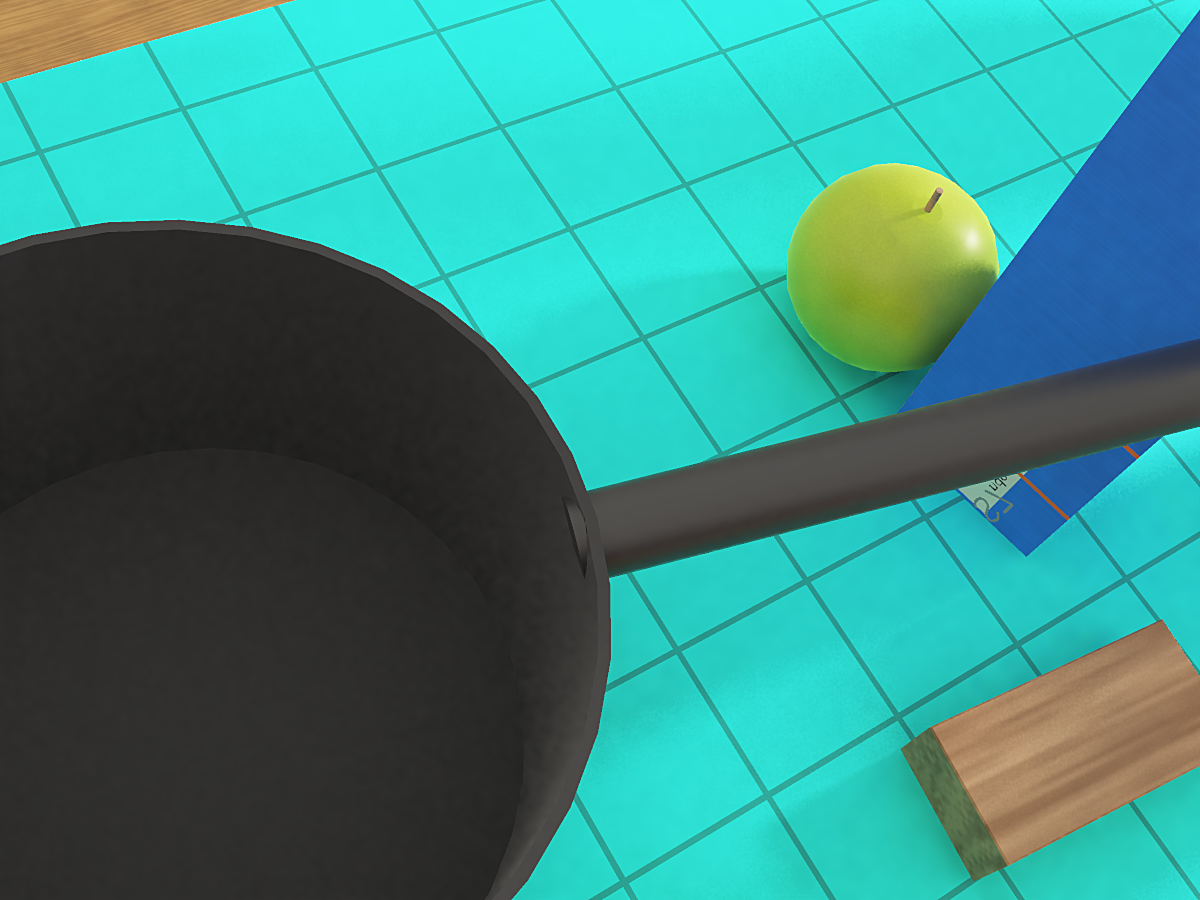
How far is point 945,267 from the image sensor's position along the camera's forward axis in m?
0.442

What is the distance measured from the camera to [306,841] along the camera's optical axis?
0.380 m

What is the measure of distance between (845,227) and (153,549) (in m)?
0.244

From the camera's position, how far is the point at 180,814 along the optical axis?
0.377 m

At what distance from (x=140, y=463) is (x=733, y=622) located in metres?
0.195

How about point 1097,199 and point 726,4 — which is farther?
point 726,4

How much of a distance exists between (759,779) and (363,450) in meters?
0.158

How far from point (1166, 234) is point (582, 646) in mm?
185

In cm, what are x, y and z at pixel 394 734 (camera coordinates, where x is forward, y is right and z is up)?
(39.8, -6.1, -8.4)

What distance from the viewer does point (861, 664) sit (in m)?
0.439

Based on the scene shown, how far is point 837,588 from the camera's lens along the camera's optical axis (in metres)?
0.451

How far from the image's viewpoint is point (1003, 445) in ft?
1.077

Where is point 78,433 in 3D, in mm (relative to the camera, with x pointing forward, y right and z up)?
(400, -155, 5)

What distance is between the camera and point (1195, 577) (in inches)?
18.79

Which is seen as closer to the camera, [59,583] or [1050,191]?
[59,583]

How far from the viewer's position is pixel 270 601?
1.346 ft

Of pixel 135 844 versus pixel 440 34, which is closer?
pixel 135 844
